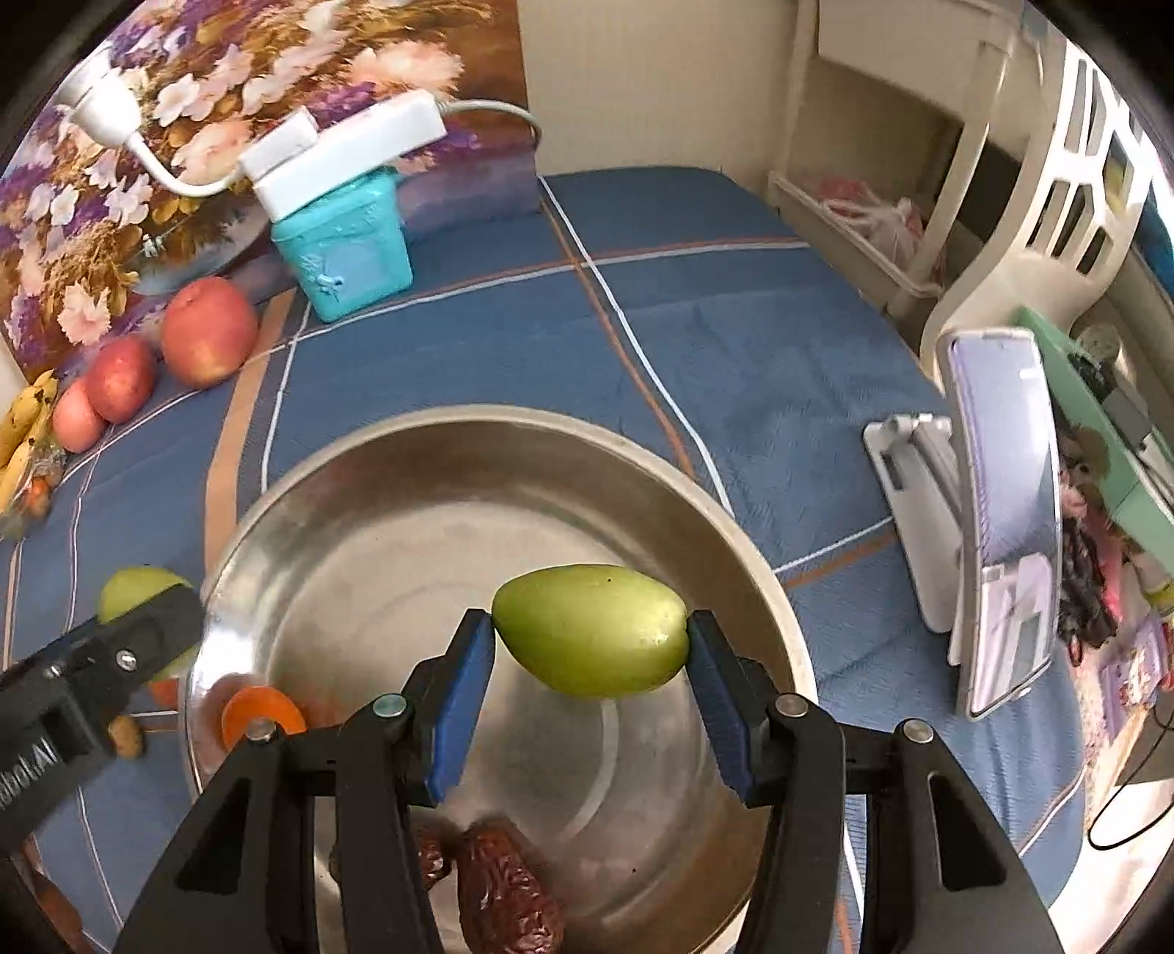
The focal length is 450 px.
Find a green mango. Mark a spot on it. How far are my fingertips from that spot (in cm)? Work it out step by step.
Where the fingertips would meet: pixel (589, 628), depth: about 12.9 cm
Green mango: pixel (596, 630), depth: about 10.5 cm
Ahead = object depth - fingertip depth = 10.5 - 12.9 = -2.4 cm
Right of the fingertips: about 0.2 cm
Down from the fingertips: about -0.6 cm
Total distance = sqrt(ahead^2 + right^2 + down^2) = sqrt((-2.4)^2 + 0.2^2 + (-0.6)^2) = 2.5 cm
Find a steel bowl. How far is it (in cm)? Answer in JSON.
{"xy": [352, 571], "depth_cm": 16.7}
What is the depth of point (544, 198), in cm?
31.1
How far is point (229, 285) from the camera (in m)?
0.204
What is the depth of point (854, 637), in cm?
15.2
